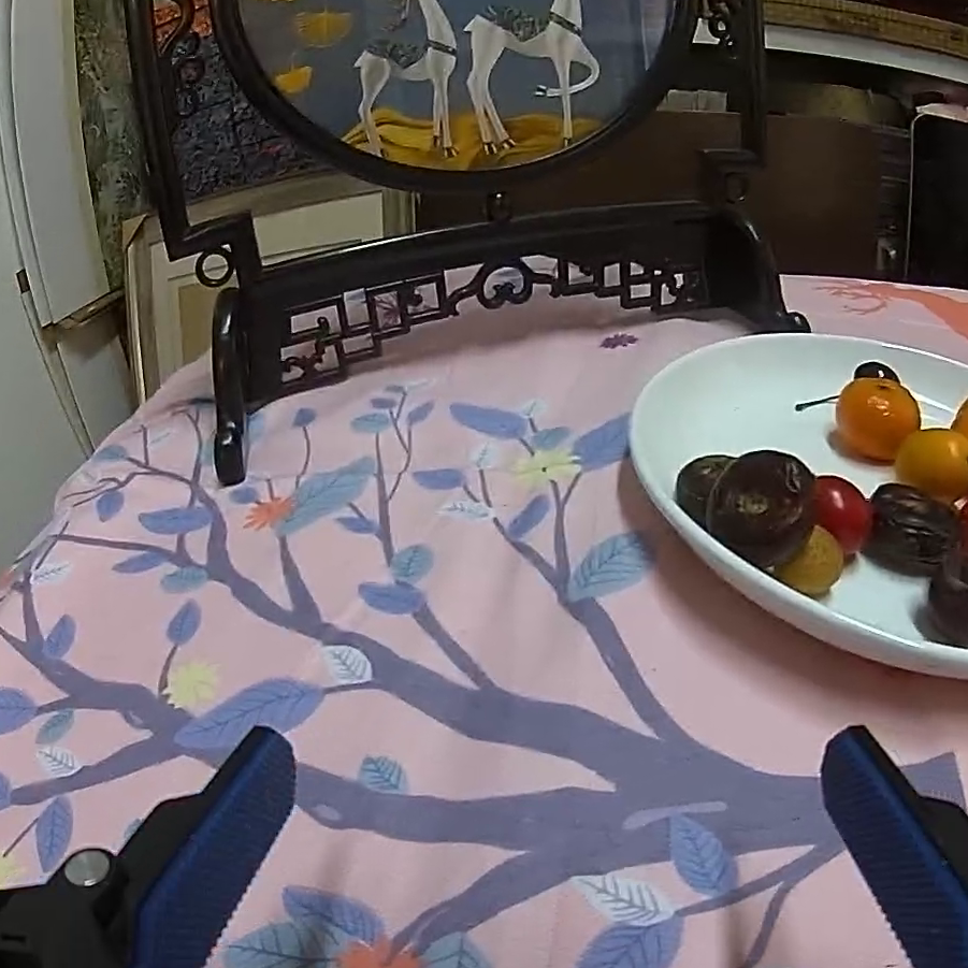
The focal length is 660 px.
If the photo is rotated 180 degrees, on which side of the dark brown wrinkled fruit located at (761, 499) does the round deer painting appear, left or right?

Right

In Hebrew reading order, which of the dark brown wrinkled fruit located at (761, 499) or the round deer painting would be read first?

The dark brown wrinkled fruit

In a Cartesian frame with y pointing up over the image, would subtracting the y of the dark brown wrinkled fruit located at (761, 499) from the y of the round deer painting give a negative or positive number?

Positive

